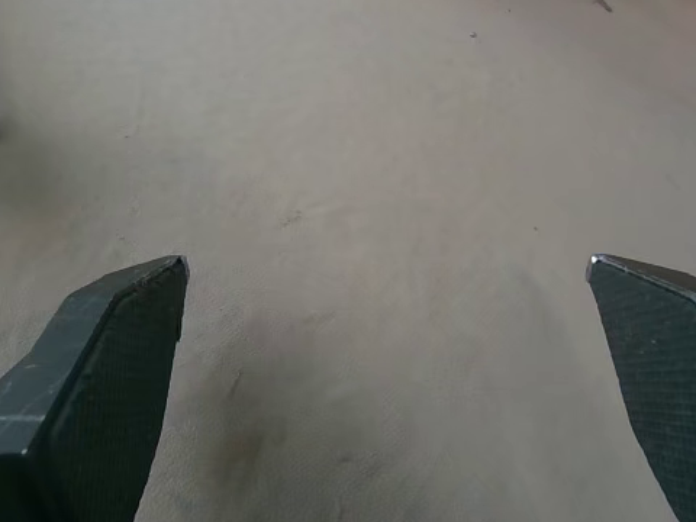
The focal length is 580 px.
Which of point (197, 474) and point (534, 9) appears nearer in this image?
point (197, 474)

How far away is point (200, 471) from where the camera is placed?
0.099 m

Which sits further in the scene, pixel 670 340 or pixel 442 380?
pixel 442 380

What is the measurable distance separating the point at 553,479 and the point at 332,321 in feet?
0.169

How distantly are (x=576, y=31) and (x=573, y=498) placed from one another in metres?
0.145

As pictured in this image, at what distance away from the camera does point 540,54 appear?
0.173 m

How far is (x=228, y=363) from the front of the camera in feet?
0.358

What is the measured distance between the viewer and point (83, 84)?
133 mm

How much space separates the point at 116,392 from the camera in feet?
0.230

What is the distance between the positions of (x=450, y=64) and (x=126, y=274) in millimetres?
116

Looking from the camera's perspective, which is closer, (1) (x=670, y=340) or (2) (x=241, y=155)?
(1) (x=670, y=340)

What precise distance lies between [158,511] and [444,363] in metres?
0.059

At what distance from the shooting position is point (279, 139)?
137 mm

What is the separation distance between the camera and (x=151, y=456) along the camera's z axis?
80 mm

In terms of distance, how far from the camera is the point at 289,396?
10.8 centimetres

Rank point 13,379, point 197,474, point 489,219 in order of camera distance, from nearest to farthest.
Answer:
1. point 13,379
2. point 197,474
3. point 489,219

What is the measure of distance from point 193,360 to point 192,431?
0.043ft

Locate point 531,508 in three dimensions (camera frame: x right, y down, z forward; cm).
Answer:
(3.3, 4.5, 10.6)

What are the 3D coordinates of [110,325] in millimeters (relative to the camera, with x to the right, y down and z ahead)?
(-29, 8, 70)

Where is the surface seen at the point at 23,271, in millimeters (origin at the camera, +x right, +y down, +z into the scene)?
(-62, 2, 108)

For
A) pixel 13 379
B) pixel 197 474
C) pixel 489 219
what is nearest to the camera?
pixel 13 379

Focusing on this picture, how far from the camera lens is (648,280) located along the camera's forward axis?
0.280 feet

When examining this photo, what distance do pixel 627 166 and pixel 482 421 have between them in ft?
0.283
